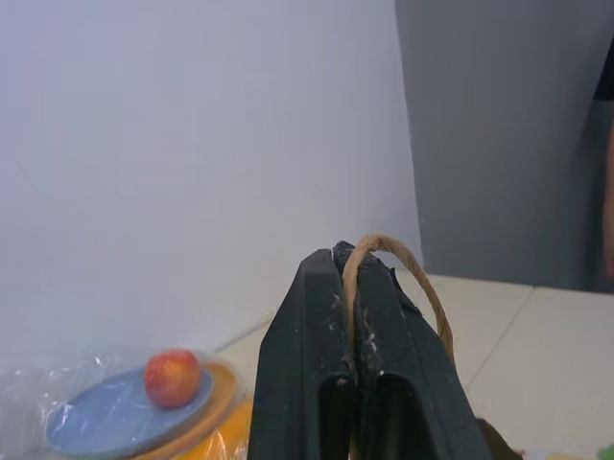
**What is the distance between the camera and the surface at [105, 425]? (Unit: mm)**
~434 millimeters

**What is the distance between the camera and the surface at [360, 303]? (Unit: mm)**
~68 millimeters

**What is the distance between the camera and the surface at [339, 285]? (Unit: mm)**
~72 millimeters

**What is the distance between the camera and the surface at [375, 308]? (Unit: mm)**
~67 millimeters

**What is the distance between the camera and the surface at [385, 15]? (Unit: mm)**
~981 millimeters

